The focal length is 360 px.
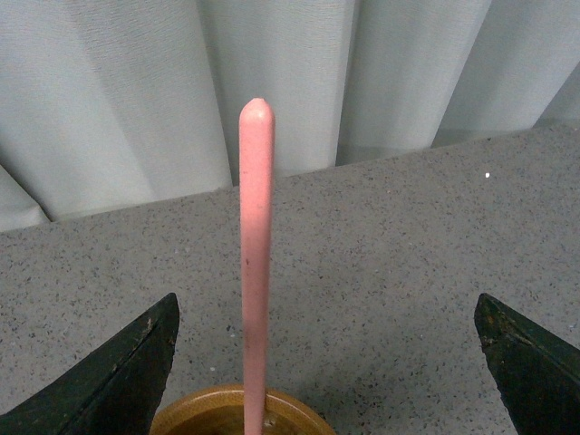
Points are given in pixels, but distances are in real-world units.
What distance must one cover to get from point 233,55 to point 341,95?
0.094 metres

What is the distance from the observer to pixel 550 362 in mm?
73

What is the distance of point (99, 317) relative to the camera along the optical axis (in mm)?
269

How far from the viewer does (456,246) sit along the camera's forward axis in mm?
309

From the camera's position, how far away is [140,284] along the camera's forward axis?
28.5 cm

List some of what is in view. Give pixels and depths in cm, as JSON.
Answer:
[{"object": "holder", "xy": [227, 416], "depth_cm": 12.5}, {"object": "chopstick", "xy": [256, 255], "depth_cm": 9.1}]

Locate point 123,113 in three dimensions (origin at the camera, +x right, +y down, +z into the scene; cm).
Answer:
(-11.7, -7.6, 25.1)

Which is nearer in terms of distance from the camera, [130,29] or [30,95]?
[130,29]

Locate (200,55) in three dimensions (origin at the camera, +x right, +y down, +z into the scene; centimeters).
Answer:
(-6.3, -11.7, 25.2)

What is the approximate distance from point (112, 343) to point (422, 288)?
0.834 feet

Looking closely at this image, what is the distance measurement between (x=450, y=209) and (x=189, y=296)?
9.54 inches

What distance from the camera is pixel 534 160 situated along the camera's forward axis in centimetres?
37.1

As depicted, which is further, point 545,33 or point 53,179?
point 545,33

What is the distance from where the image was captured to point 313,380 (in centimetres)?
24.5

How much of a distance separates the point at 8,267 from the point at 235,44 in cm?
25.7

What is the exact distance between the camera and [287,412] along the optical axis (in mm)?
119

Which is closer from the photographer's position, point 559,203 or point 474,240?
point 474,240

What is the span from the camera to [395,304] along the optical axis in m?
0.277
